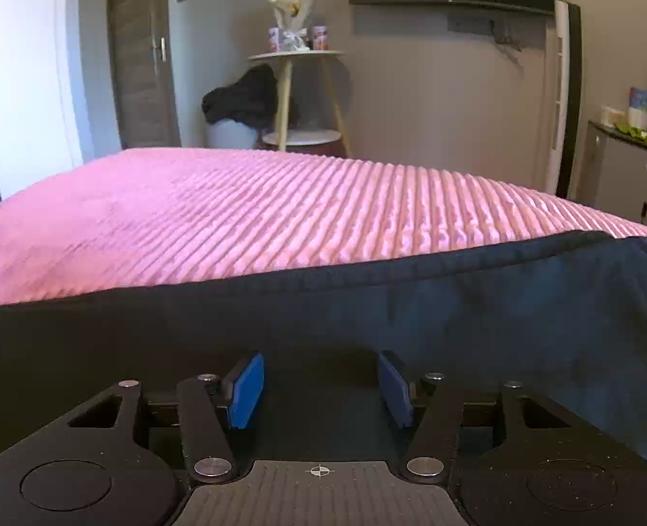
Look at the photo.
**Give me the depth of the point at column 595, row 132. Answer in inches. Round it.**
41 inches

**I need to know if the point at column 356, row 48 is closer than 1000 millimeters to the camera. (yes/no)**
no

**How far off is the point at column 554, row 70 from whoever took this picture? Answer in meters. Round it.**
1.22 meters

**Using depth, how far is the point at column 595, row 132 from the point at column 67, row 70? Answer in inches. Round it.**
86 inches

